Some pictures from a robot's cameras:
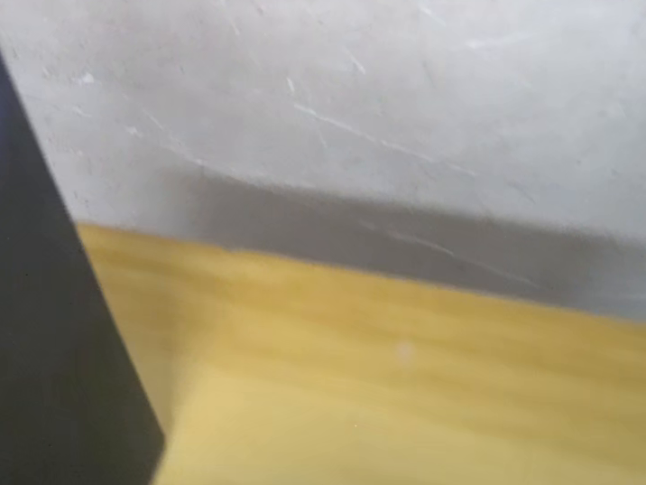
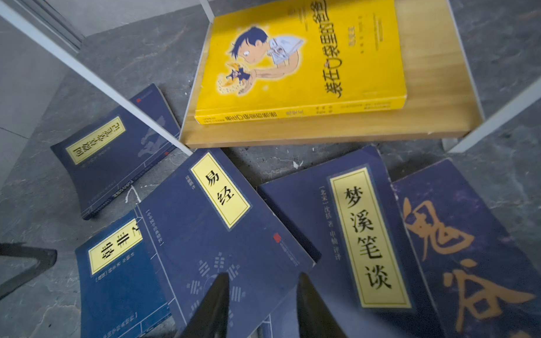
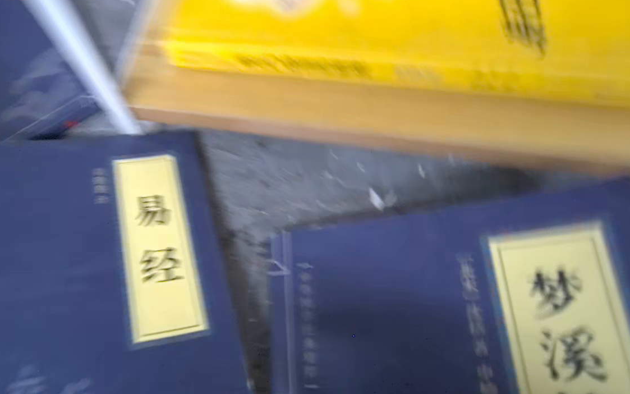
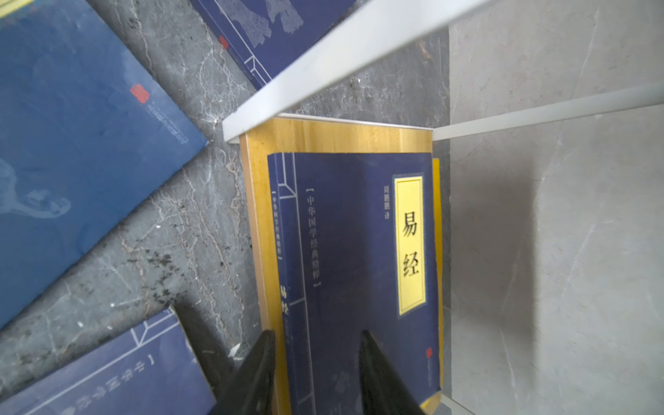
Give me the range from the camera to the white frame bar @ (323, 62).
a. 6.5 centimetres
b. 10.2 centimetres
a.
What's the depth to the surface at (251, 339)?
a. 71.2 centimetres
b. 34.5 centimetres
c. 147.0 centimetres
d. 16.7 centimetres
d.
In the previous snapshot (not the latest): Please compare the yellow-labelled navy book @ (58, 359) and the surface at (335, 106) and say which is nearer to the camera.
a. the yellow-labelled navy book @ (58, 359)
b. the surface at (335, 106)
a.
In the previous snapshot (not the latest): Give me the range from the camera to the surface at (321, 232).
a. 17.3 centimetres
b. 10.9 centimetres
a.
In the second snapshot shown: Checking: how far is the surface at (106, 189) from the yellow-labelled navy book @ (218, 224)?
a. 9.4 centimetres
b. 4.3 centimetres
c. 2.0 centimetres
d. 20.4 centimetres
d.
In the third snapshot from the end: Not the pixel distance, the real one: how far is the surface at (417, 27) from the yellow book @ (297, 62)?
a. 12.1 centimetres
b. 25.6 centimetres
a.
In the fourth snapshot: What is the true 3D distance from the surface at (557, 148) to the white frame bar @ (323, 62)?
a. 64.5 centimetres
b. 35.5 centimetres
b.
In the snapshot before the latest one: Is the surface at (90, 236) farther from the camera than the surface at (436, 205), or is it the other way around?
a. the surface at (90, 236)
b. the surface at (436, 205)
b.
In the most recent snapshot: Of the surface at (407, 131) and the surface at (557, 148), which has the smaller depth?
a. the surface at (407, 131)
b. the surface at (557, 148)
a.
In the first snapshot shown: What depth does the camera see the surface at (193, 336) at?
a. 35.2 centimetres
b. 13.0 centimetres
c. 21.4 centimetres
b.
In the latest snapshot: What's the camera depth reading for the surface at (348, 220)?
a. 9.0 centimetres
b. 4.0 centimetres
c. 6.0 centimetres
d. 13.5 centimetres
d.
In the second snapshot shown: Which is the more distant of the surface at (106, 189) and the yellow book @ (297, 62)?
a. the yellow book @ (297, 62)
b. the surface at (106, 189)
b.
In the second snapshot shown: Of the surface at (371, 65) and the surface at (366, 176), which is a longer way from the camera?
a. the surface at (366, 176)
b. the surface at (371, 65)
b.
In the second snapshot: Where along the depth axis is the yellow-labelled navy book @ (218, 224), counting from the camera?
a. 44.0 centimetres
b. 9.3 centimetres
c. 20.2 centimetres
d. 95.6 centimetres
c.
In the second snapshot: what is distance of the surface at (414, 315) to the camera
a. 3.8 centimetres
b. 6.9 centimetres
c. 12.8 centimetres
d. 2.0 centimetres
c.
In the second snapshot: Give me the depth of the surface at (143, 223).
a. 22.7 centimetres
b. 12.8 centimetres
a.
